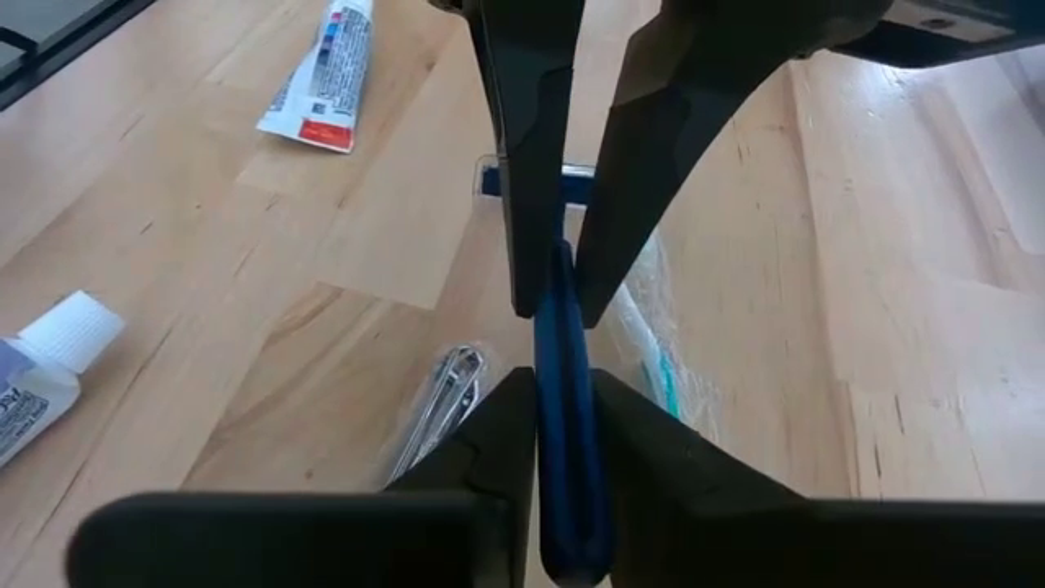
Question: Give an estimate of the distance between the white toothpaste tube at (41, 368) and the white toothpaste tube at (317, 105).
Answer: about 5.4 inches

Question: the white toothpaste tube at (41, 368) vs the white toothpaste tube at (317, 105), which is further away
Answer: the white toothpaste tube at (317, 105)

